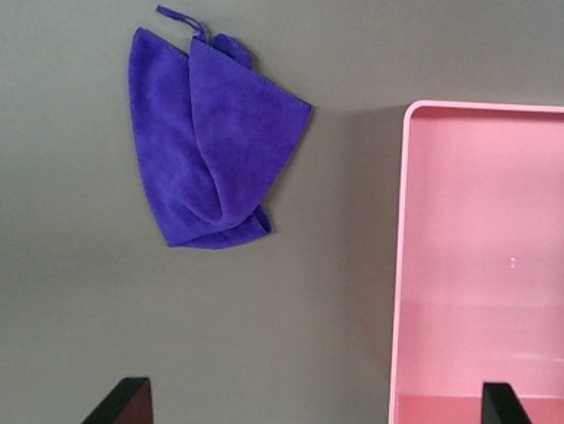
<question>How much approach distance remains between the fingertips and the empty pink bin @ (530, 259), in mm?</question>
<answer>379</answer>
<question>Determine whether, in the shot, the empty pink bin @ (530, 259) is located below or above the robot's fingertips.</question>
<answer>above</answer>
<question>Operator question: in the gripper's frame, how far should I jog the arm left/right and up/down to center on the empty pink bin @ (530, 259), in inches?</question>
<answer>right: 7.2, then down: 2.1</answer>
